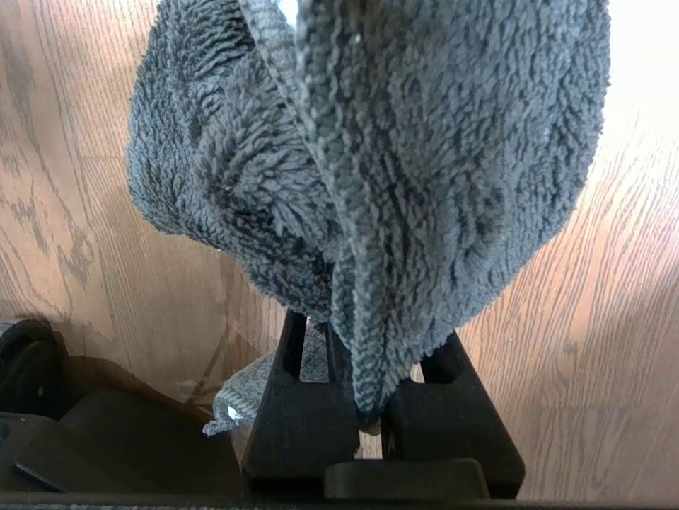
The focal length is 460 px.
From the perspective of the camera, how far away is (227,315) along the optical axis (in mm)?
497

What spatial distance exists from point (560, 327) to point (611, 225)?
12.5 centimetres

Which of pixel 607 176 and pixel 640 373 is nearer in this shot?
pixel 607 176

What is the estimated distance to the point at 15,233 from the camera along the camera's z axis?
0.455m

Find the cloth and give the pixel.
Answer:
(375, 156)

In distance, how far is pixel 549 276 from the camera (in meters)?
0.490

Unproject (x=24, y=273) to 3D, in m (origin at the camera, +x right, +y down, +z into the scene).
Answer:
(-0.341, 0.020, 0.474)

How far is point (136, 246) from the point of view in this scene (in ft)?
1.521

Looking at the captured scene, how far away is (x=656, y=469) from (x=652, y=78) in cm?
51.8

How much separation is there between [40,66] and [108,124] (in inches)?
2.84

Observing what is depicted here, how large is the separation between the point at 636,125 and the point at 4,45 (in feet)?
1.878

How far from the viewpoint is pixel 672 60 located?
40.6 cm

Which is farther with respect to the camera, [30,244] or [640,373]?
[640,373]

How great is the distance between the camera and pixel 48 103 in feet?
1.325

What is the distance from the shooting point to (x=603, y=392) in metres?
0.567

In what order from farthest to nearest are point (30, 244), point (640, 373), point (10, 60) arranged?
point (640, 373)
point (30, 244)
point (10, 60)

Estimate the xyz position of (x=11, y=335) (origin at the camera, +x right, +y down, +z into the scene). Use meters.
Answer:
(-0.325, 0.080, 0.434)

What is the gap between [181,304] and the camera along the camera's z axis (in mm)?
491
